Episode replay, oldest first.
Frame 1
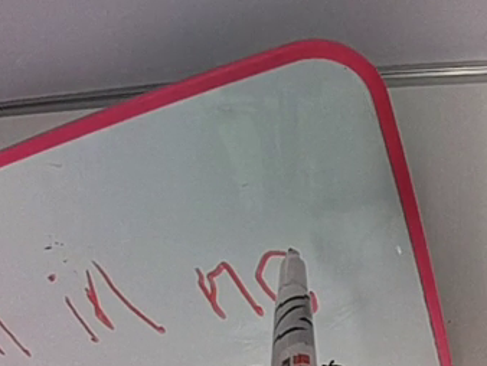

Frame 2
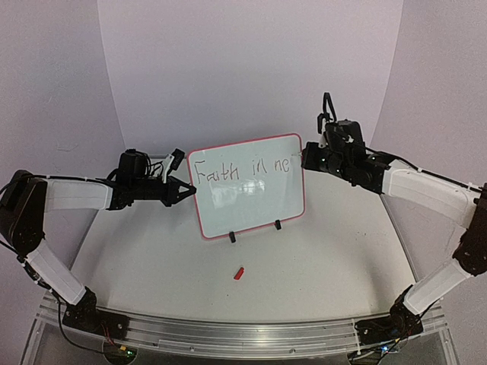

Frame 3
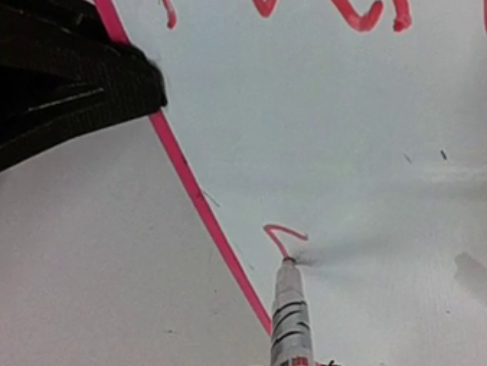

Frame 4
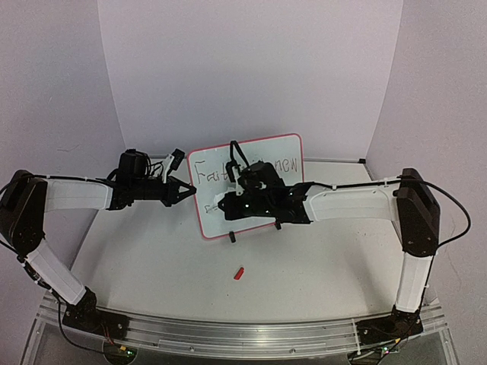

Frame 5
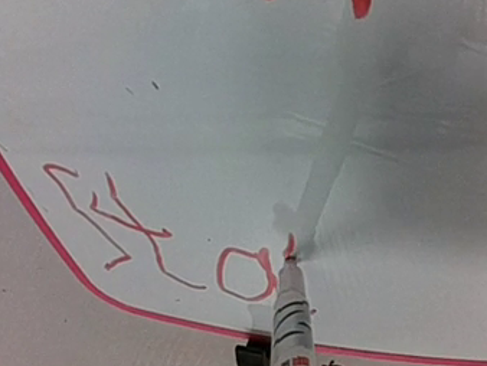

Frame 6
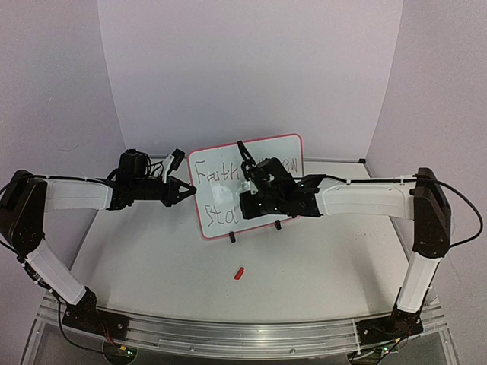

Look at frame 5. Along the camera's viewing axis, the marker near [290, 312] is 12.2 cm out.
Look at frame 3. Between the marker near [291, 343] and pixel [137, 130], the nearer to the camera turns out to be the marker near [291, 343].
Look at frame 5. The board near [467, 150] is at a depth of 10.9 cm.
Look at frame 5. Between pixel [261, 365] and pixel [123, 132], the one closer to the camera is pixel [123, 132].
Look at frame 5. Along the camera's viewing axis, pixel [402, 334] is 19.0 cm out.
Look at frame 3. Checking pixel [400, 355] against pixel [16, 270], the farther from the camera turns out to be pixel [16, 270].
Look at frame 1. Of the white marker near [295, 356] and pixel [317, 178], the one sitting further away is pixel [317, 178].
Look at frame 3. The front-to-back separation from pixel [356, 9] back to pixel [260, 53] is 2.0 cm.
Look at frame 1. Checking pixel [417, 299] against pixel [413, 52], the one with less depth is pixel [417, 299].
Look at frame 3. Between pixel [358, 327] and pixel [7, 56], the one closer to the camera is pixel [7, 56].
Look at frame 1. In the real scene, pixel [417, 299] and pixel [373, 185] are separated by 6.4 cm, point to point.
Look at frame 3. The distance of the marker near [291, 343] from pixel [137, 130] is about 30.7 cm.
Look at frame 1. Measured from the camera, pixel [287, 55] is 15.8 cm away.
